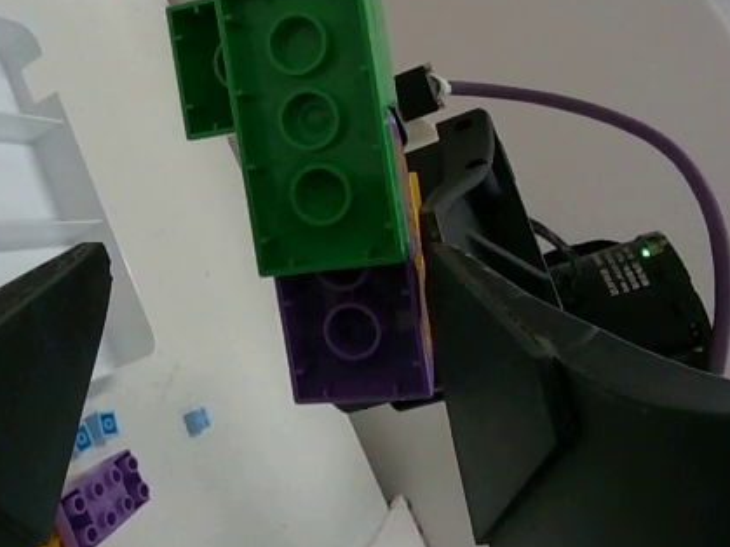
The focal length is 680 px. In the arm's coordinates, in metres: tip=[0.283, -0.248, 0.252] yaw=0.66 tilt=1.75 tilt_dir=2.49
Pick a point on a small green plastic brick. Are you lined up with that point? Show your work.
Small green plastic brick: at (196, 32)
Going straight down, the gripper lands at: (274, 256)
Offset right in the picture ≈ -0.041 m
Offset up in the picture ≈ 0.040 m
Picture right, in the arm's axes = (cos(yaw), sin(yaw)) = (cos(0.66), sin(0.66)) = (0.790, 0.613)
Picture up, in the arm's axes = (-sin(yaw), cos(yaw)) = (-0.613, 0.790)
Move = offset right * picture right + offset up * picture up = -0.041 * (0.790, 0.613) + 0.040 * (-0.613, 0.790) = (-0.057, 0.006) m
Goal = tip + move = (0.283, -0.248) + (-0.057, 0.006) = (0.226, -0.242) m
Length of the move = sqrt((-0.057)^2 + 0.006^2) = 0.057 m
Lined up (within 0.02 m)? 0.057 >= 0.02, so no
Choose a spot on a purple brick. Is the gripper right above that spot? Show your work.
Purple brick: at (110, 493)
Going straight down, the gripper lands at: (274, 256)
Offset right in the picture ≈ 0.148 m (measured parallel to the ground, though from here the point appears left of the landing spot)
Offset up in the picture ≈ 0.099 m (measured parallel to the ground, though from here the point appears below the landing spot)
Picture right, in the arm's axes = (cos(yaw), sin(yaw)) = (cos(0.66), sin(0.66)) = (0.790, 0.613)
Picture up, in the arm's axes = (-sin(yaw), cos(yaw)) = (-0.613, 0.790)
Move = offset right * picture right + offset up * picture up = 0.148 * (0.790, 0.613) + 0.099 * (-0.613, 0.790) = (0.056, 0.169) m
Goal = tip + move = (0.283, -0.248) + (0.056, 0.169) = (0.339, -0.079) m
Length of the move = sqrt(0.056^2 + 0.169^2) = 0.178 m
Lined up (within 0.02 m)? 0.178 >= 0.02, so no
